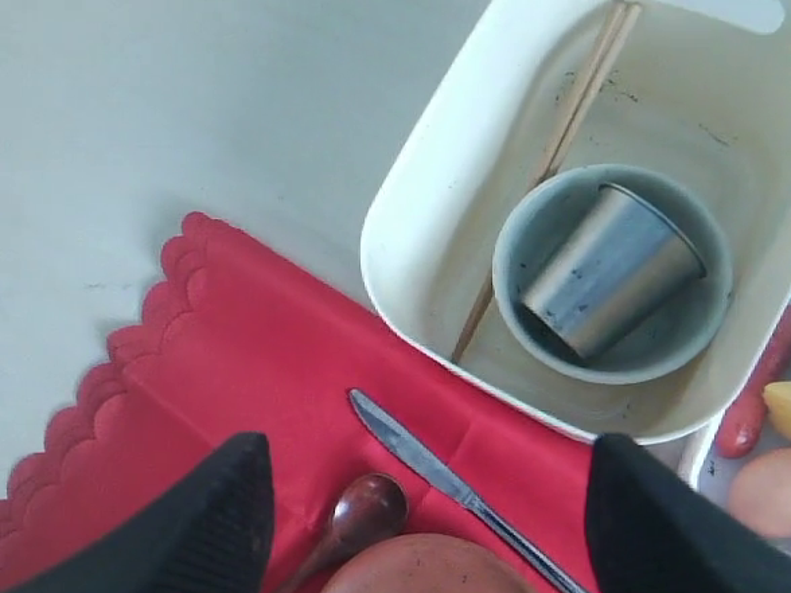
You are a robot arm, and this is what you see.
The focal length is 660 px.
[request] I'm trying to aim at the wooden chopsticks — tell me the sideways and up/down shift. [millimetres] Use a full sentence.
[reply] The sideways and vertical offset from the gripper's axis to the wooden chopsticks is 96 mm right and 25 mm up.
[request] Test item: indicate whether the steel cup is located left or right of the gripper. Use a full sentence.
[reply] Aligning the TCP with the steel cup requires a shift to the right.
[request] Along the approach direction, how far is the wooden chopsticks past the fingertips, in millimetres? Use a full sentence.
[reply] The gripper's remaining advance to be level with the wooden chopsticks is 362 mm.
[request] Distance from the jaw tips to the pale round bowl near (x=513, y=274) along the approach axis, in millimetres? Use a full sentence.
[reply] In the pointing direction, the distance still to close between the jaws and the pale round bowl is 269 mm.
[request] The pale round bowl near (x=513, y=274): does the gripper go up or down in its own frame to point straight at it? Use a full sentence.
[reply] To aim directly at the pale round bowl near (x=513, y=274), the end effector must shift, in its own frame, down.
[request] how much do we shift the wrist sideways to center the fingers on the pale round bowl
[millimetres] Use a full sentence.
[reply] Relative to the jaws, the side-to-side position of the pale round bowl is 52 mm right.
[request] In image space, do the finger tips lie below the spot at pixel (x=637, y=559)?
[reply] No.
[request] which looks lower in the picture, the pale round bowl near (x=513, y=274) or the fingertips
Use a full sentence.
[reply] In the picture, the fingertips appear lower than the pale round bowl near (x=513, y=274).
